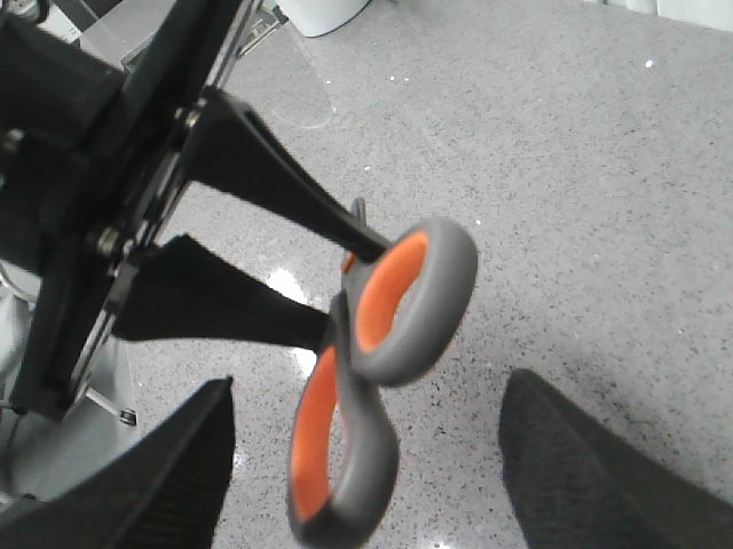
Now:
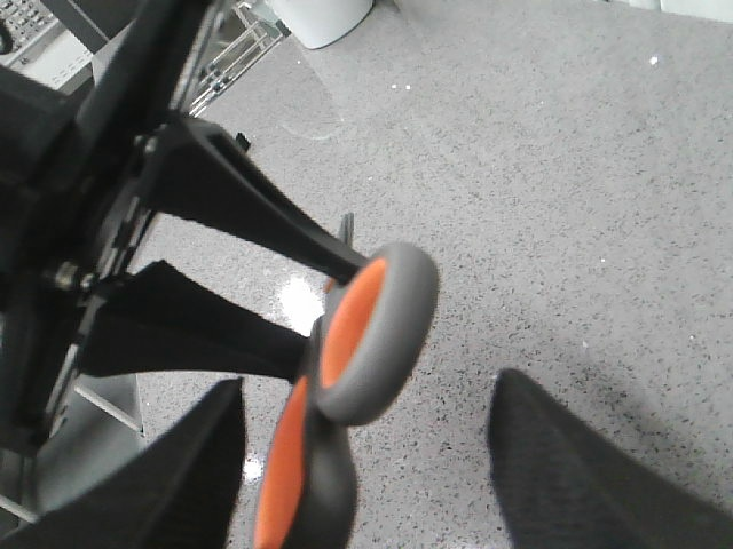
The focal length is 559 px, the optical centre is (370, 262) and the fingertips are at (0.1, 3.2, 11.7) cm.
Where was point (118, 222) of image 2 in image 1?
[151, 194]
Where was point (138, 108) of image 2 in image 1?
[178, 82]
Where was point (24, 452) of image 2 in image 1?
[51, 414]
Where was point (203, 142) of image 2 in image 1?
[242, 117]
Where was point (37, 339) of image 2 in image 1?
[70, 304]
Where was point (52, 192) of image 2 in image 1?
[99, 159]
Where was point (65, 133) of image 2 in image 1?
[112, 102]
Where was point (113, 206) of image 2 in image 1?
[154, 176]
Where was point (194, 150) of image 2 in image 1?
[234, 124]
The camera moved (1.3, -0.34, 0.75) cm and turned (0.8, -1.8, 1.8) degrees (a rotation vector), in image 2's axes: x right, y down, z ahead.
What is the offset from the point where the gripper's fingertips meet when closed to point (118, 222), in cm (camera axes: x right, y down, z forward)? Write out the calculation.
Match in image 1: (151, 194)
Lens distortion: small
Without the rotation = (151, 194) rotated by (-0.8, 1.8, -1.8) degrees = (169, 209)
Parallax in x = 169 - 118 = 51 px
Pixels from centre = 169 - 370 = -201 px
Depth = (focal length * move right - pixels from centre * move ahead) / parallax = (559 * 1.3 - (-201) * 0.75) / 51 = (726.7 - (-150.75)) / 51 = 877.45 / 51 = 17.2 cm
Right of the camera = (x - centre x) * depth / focal length = (118 - 370) * 17.2 / 559 = -7.8 cm
Down from the camera = (y - centre y) * depth / focal length = (222 - 262) * 17.2 / 559 = -1.2 cm
From the fingertips = (right, down, depth) - fingertips = (-7.8, -1.2, 17.2) - (0.1, 3.2, 11.7) = (-7.9, -4.4, 5.5) cm
Between the fingers? no
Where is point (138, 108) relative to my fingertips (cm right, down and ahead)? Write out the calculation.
Match in image 1: (178, 82)
Lens distortion: small
Without the rotation = (178, 82) rotated by (-0.8, 1.8, -1.8) degrees = (193, 98)
Parallax in x = 193 - 138 = 55 px
Pixels from centre = 193 - 370 = -177 px
Depth = (focal length * move right - pixels from centre * move ahead) / parallax = (559 * 1.3 - (-177) * 0.75) / 55 = (726.7 - (-132.75)) / 55 = 859.45 / 55 = 15.6 cm
Right of the camera = (x - centre x) * depth / focal length = (138 - 370) * 15.6 / 559 = -6.5 cm
Down from the camera = (y - centre y) * depth / focal length = (108 - 262) * 15.6 / 559 = -4.3 cm
From the fingertips = (right, down, depth) - fingertips = (-6.5, -4.3, 15.6) - (0.1, 3.2, 11.7) = (-6.6, -7.5, 3.9) cm
Between the fingers? no
